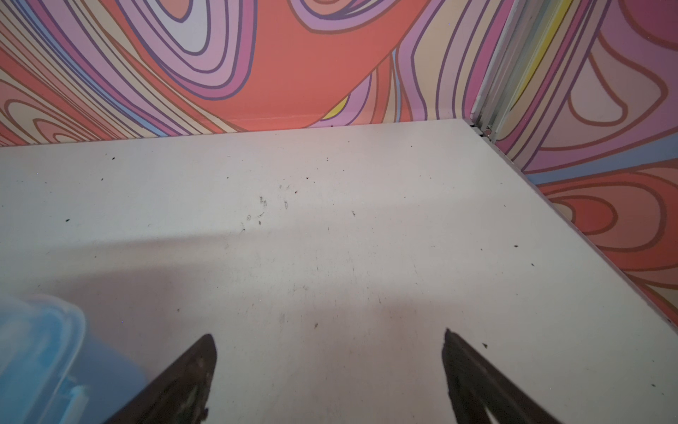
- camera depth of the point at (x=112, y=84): 35.9 centimeters
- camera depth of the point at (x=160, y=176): 30.5 centimeters
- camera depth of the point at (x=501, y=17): 33.0 centimeters
